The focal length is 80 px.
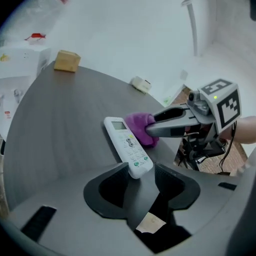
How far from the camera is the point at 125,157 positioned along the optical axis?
11.3 cm

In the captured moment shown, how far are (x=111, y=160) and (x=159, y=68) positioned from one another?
1.237m

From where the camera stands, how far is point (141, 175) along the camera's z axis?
10.3cm

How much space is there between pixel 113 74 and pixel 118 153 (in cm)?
78.2

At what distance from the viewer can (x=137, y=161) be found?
11.4 cm

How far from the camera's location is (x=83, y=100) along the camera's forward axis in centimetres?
19.3

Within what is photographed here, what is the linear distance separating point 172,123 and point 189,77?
2111mm

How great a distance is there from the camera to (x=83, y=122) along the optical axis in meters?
0.144

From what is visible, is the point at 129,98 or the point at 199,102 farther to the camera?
the point at 129,98

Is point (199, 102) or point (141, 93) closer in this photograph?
point (199, 102)

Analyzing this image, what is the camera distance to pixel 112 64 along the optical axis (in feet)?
1.841

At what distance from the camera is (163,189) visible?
6.9 cm

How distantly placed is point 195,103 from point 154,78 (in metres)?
1.118

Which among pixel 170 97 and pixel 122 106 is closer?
pixel 122 106

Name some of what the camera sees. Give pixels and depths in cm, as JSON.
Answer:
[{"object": "remote", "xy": [128, 146], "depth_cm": 12.8}]

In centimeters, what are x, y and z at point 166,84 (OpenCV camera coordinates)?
(71.9, -84.3, 120.1)

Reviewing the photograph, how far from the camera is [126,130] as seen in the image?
0.155 meters

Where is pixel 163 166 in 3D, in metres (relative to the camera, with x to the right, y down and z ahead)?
(0.042, 0.048, 0.080)
